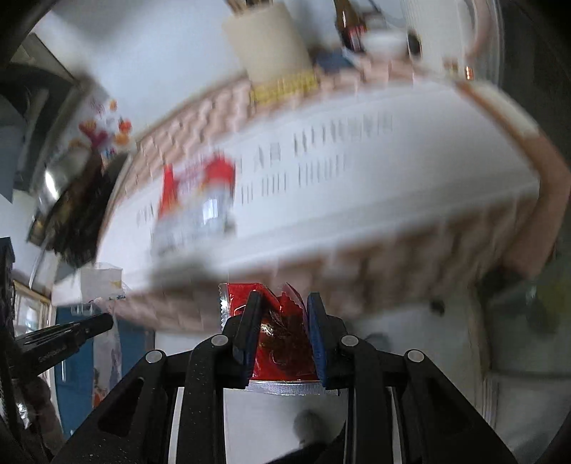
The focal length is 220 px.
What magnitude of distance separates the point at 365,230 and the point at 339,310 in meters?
0.203

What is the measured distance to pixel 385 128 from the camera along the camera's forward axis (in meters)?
0.234

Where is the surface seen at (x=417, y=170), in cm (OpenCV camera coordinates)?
(13.9, -7.4, 19.3)

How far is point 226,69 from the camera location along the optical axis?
47.7 cm

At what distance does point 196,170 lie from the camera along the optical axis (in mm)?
345

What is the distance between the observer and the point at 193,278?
9.61 inches

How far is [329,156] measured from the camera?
243mm

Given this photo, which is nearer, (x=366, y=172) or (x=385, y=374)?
(x=385, y=374)

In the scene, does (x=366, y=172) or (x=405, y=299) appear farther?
(x=405, y=299)

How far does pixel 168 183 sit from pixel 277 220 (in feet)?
0.872

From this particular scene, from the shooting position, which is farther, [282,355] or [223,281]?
[223,281]

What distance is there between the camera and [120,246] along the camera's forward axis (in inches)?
13.79

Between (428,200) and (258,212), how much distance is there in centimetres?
18.0

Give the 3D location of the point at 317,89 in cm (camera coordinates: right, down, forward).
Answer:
(5.9, -28.1, 33.6)

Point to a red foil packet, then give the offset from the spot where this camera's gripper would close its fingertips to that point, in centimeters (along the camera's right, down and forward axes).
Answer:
(282, 343), offset (-0.2, 1.9, -1.6)

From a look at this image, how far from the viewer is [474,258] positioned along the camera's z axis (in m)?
0.226

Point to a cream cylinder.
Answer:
(268, 39)

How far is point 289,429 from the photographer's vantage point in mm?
718

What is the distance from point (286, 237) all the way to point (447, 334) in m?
0.893
